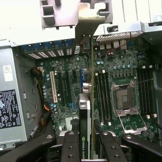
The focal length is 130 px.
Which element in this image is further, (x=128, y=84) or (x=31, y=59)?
(x=128, y=84)

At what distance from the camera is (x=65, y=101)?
375 millimetres

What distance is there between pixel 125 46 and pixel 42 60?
22.7cm

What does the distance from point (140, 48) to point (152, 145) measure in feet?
1.154

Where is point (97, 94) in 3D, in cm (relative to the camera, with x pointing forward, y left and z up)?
(37.9, -4.7, -3.7)

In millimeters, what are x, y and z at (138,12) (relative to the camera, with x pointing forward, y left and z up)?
(402, -174, 205)

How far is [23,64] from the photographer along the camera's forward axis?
267 millimetres

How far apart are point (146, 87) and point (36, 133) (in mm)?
323

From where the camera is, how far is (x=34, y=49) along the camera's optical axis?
257mm

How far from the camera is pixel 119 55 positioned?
38.3cm

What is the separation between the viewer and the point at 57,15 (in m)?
0.380

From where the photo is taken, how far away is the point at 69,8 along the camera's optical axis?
1.253 ft

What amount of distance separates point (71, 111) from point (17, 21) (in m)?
0.299

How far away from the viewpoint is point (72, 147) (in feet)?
0.274

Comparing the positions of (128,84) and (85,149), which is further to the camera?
(128,84)

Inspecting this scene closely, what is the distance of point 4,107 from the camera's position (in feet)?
0.729

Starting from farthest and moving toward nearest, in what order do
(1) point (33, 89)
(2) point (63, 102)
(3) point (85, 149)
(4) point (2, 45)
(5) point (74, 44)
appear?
(2) point (63, 102) > (1) point (33, 89) > (5) point (74, 44) > (4) point (2, 45) > (3) point (85, 149)
